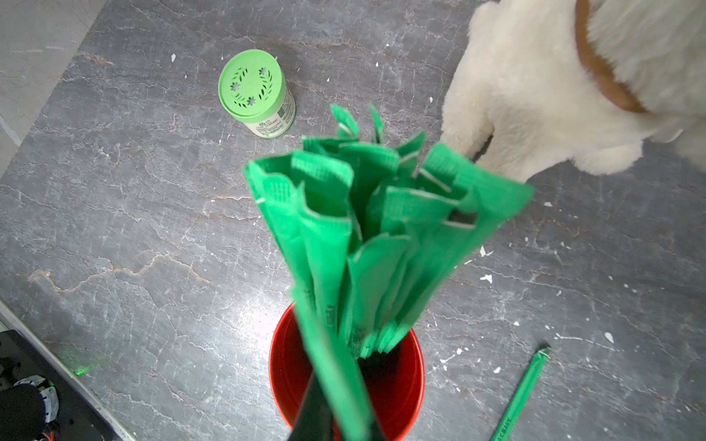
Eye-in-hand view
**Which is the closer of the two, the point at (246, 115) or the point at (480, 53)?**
the point at (480, 53)

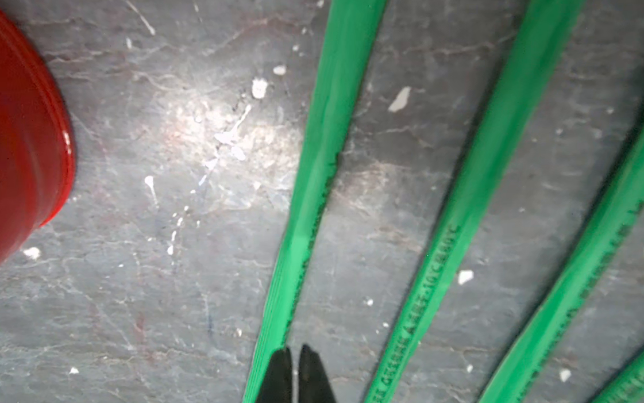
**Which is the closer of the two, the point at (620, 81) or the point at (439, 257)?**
the point at (620, 81)

